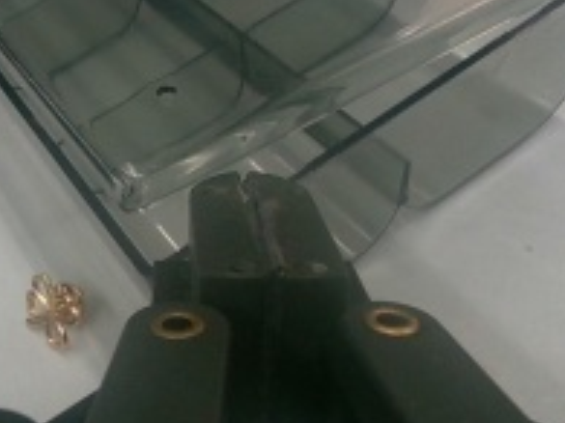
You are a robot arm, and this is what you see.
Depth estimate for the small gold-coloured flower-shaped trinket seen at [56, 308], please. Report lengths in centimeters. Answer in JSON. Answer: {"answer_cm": 14.6}
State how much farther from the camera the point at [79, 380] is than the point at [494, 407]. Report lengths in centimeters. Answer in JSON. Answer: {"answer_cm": 7.9}
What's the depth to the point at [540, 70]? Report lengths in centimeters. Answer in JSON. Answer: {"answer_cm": 15.2}
